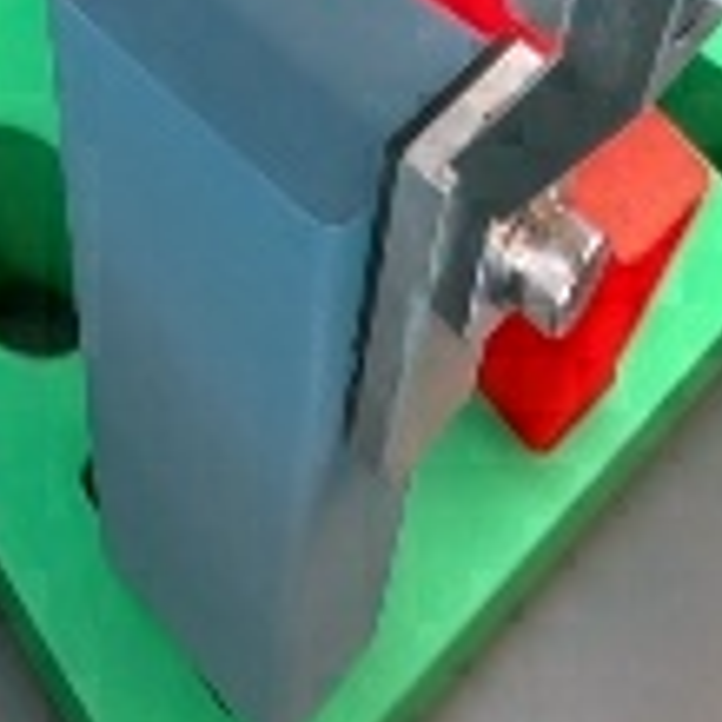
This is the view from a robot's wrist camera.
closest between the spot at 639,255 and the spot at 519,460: the spot at 639,255
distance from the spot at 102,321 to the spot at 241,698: 6.1 cm
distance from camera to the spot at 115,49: 12.9 cm
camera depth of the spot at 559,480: 22.4 cm
